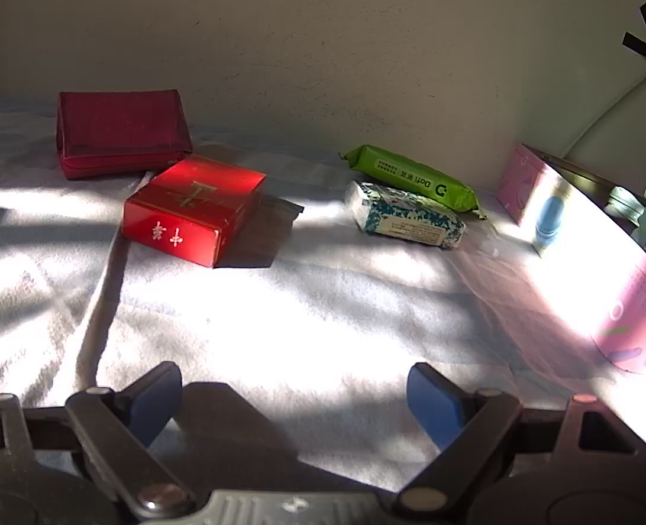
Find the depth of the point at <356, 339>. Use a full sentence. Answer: The camera sees the point at <356, 339> at a depth of 208 millimeters.
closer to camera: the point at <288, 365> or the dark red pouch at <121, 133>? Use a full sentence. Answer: The point at <288, 365> and the dark red pouch at <121, 133> differ in depth, and the closer of them is the point at <288, 365>.
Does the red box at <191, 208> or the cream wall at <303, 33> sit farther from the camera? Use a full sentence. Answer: Looking at the red box at <191, 208> and the cream wall at <303, 33>, the one further back is the cream wall.
